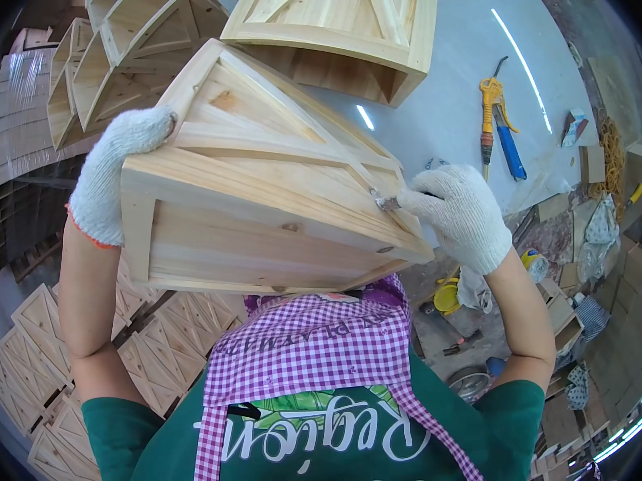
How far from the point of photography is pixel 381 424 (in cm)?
16.5

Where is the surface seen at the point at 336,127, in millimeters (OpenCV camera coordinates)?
(23, -160, 322)

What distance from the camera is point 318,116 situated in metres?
0.300

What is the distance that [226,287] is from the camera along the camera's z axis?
32.4 centimetres

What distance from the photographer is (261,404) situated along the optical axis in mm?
176

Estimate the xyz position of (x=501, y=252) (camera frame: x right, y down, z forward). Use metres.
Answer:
(0.203, 0.012, 0.224)

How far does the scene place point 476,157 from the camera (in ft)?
1.361

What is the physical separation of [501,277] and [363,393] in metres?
0.203

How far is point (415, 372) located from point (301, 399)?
0.424ft

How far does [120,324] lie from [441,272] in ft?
4.072

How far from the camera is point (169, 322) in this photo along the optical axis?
1.037 meters

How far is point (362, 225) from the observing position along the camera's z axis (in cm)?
23.1

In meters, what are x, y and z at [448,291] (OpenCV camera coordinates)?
(0.330, 0.131, 0.569)

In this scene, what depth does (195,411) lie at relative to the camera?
6.57 inches

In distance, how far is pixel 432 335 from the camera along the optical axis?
631mm

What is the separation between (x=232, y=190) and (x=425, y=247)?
27.9 centimetres
